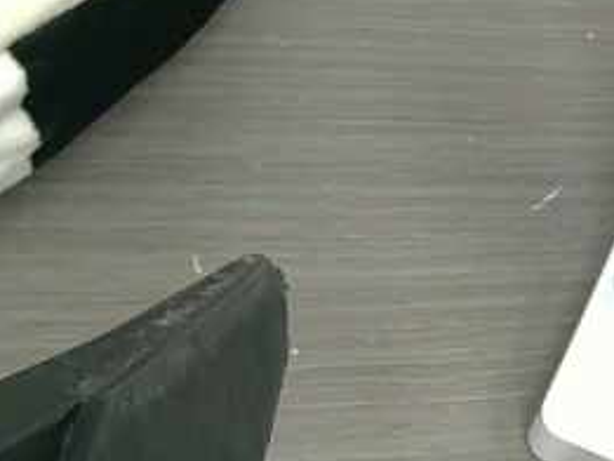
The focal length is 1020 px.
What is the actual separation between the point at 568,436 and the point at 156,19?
0.273m

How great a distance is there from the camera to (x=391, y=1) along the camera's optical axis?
0.614 meters

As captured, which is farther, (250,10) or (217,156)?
(250,10)

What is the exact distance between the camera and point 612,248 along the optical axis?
1.603 ft

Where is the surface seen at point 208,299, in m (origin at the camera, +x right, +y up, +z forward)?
(-0.011, -0.008, 0.132)

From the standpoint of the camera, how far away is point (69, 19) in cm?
44.3

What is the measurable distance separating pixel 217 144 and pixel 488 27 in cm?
17.6

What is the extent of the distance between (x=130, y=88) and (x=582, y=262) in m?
0.246

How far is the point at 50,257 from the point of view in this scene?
21.08 inches

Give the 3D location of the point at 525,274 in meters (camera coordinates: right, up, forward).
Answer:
(0.115, -0.023, 0.530)

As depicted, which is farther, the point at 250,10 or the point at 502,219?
the point at 250,10

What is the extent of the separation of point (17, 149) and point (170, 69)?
0.133 meters

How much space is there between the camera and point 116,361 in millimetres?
112

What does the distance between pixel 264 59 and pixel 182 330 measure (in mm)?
483

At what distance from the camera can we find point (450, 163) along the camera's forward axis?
1.840ft

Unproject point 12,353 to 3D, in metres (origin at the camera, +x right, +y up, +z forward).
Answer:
(-0.128, -0.055, 0.512)

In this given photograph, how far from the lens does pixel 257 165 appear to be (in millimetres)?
560

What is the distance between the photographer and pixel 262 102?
1.898 ft

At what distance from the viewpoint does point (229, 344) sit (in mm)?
133

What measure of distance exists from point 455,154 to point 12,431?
48.6 centimetres
